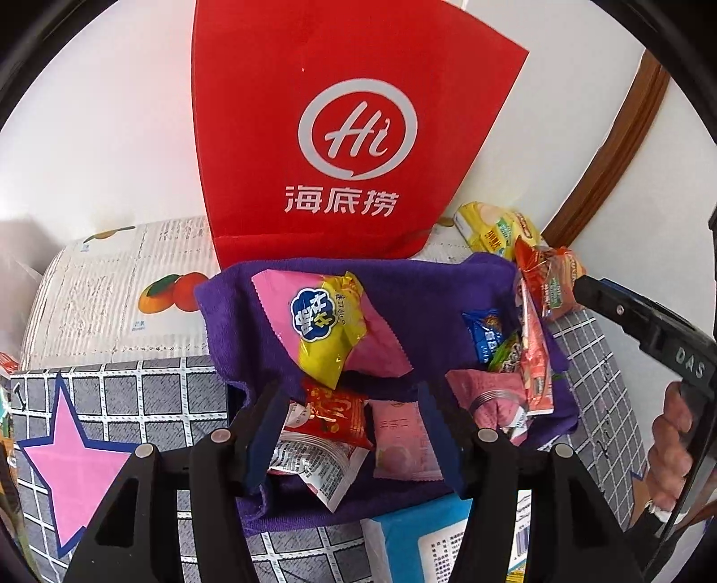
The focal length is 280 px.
Input: depth check: the red sachet at (334, 414) vs the purple towel at (429, 287), which is farther
Output: purple towel
Input: Tell me the distance from the viewpoint to the pink-and-yellow snack pack at (331, 323). (Unit: inches) Number only.
Output: 7.4
Input: camera to the red paper bag at (353, 134) distance pls
(Unit: inches) Number only.
Output: 6.4
Input: Does the camera see the spot at pixel (334, 522) at a greater distance than the fruit-printed box at (120, 292)?
Output: no
Input: Estimate how far from the lens the spot at pixel (170, 319) is. (Unit: inches) Number only.
Output: 8.6
Input: Which is nearer to us in this shot, the spot at pixel (338, 239) or the pale pink sachet at (400, 441)?
Output: pale pink sachet at (400, 441)
